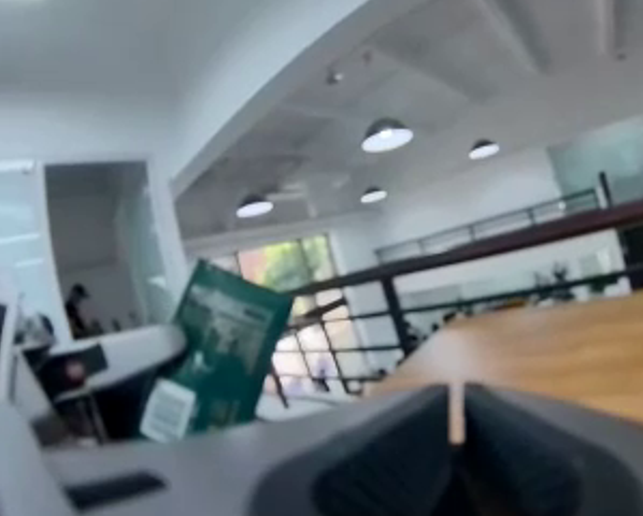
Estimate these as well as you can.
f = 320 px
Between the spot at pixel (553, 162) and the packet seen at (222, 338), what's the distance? approximately 265.0 in
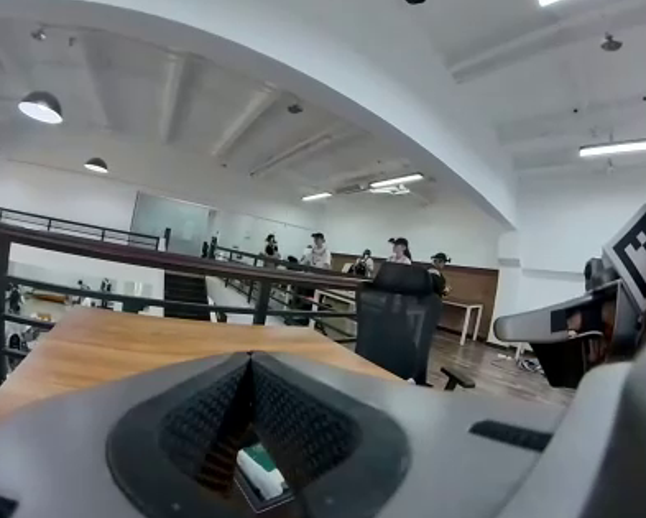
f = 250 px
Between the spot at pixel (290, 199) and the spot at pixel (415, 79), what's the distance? approximately 196.5 in
